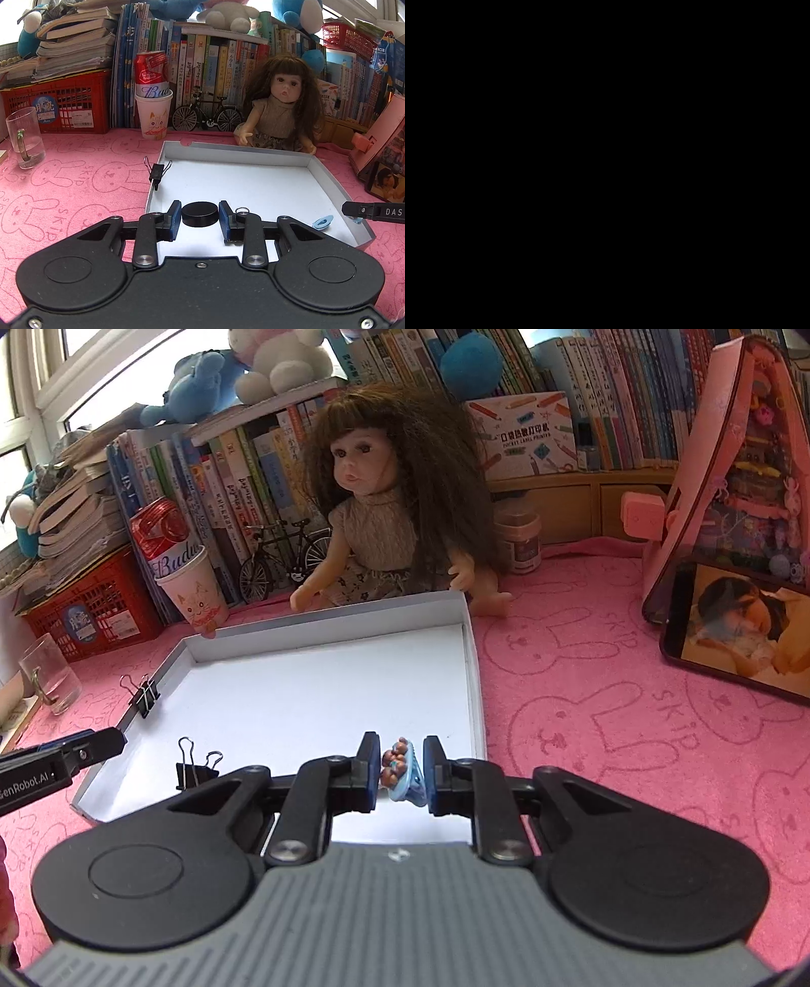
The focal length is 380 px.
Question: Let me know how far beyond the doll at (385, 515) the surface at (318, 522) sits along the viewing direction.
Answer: around 11.1cm

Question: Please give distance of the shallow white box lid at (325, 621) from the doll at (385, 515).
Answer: around 11.4cm

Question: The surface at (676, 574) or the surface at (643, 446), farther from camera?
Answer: the surface at (643, 446)

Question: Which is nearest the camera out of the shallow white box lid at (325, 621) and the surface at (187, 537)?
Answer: the shallow white box lid at (325, 621)

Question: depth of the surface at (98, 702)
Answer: around 36.8cm

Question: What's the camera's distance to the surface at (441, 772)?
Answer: around 9.9cm

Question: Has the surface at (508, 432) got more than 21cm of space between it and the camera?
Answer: yes

